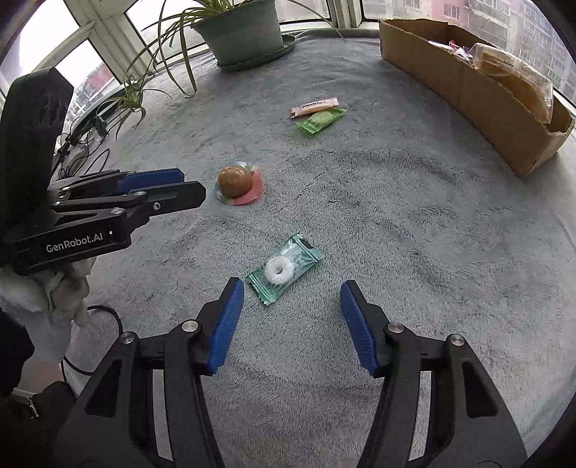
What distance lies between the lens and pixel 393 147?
15.5cm

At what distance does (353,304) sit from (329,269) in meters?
0.039

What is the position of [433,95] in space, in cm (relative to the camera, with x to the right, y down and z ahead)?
(16.1, -14.7, 17.5)

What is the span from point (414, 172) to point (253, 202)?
0.412 ft

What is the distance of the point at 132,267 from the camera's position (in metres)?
0.174

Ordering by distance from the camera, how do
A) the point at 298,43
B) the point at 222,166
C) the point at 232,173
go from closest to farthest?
the point at 232,173, the point at 222,166, the point at 298,43

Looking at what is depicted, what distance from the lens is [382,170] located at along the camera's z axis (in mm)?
152

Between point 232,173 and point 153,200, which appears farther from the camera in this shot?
point 232,173

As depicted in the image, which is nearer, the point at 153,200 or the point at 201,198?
the point at 153,200

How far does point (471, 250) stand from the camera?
10.9 cm

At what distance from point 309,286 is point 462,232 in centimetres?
11.0

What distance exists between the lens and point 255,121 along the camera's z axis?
214 mm

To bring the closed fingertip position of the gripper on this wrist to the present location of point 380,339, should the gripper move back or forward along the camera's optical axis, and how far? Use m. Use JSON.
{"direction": "back", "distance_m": 0.059}

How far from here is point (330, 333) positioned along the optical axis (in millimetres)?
115

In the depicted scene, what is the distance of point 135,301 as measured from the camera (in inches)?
6.18

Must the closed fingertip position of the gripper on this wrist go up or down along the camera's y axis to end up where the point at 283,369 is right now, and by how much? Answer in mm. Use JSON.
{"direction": "down", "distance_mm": 47}

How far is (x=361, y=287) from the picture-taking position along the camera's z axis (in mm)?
122

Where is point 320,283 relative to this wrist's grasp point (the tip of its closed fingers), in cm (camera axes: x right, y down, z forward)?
(1.8, -0.3, 0.0)

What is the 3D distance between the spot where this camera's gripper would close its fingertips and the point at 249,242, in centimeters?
4.5

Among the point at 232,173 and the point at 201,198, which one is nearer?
the point at 201,198

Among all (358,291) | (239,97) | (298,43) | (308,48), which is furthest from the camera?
(298,43)

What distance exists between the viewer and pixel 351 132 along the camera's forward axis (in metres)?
0.174

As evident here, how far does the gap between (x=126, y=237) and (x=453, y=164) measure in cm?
22.6

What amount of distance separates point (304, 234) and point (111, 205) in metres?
0.120

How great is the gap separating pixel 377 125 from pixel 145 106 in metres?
0.482

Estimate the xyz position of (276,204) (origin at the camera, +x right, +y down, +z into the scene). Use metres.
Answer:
(-0.009, -0.017, 0.161)

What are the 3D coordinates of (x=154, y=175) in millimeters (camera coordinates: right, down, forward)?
(-110, -42, 154)
